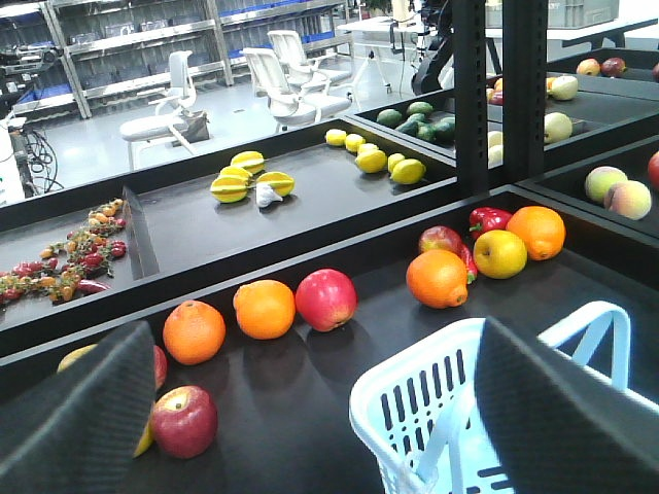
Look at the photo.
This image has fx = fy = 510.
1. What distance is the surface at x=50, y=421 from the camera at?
0.076 meters
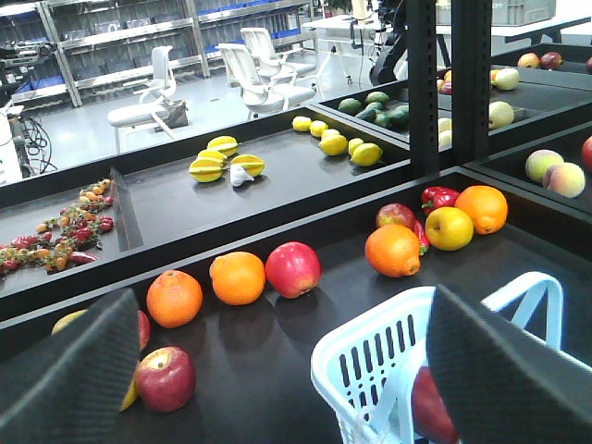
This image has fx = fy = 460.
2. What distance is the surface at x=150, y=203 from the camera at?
1.264 meters
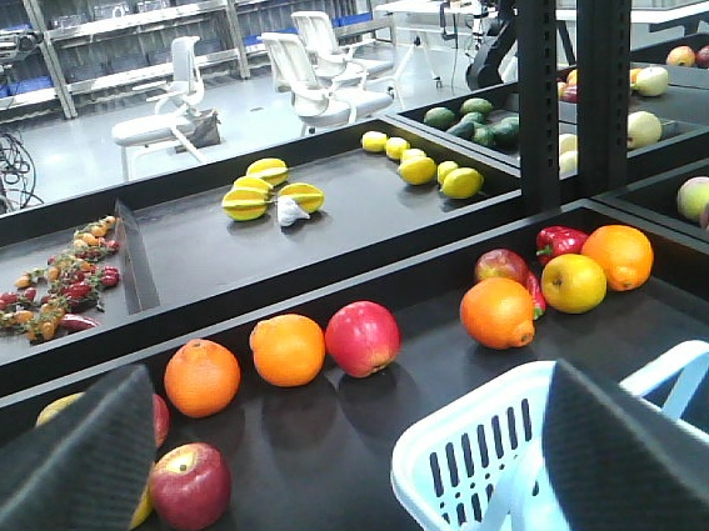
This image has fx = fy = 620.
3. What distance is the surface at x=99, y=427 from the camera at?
0.095 meters
